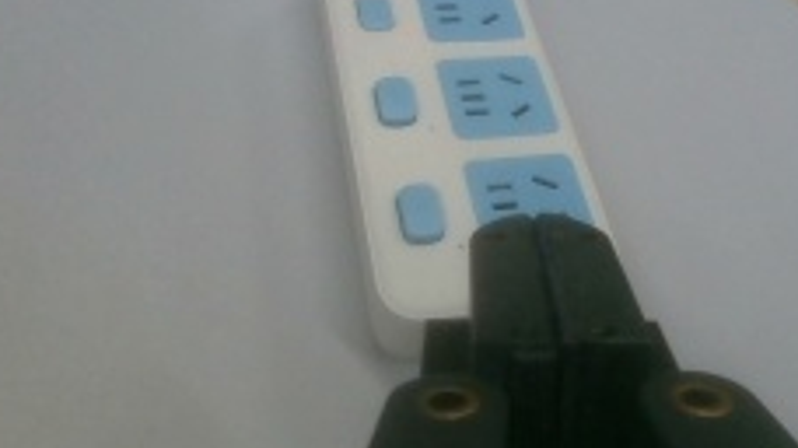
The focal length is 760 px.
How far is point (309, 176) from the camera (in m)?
0.25
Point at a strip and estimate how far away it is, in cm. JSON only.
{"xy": [442, 106], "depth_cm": 23.9}
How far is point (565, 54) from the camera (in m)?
0.30
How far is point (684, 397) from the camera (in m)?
0.07
